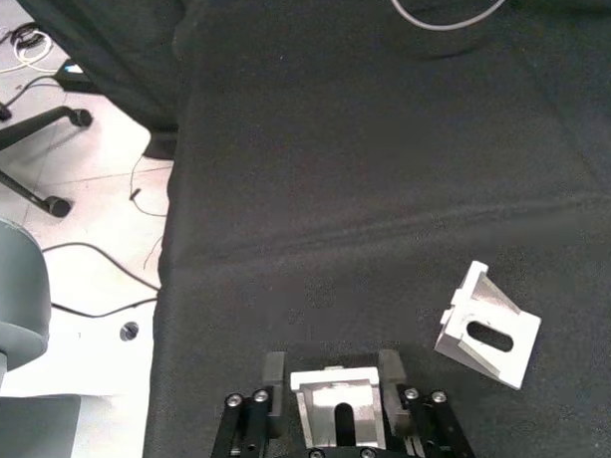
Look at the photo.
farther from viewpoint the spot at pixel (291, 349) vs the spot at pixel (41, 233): The spot at pixel (41, 233).
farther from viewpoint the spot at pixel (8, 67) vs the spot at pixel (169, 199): The spot at pixel (8, 67).
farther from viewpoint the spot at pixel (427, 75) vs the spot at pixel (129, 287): The spot at pixel (129, 287).
